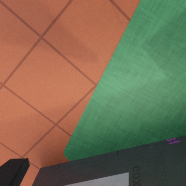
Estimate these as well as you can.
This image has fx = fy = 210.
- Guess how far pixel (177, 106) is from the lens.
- The depth is 15.4 cm.
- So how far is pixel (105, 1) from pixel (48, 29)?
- I'd say 4.1 cm.
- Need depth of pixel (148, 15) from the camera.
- The camera is 13.0 cm from pixel (148, 15).
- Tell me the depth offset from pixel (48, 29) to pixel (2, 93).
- Estimated 2.7 cm.
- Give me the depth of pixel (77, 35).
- Looks like 14.3 cm.
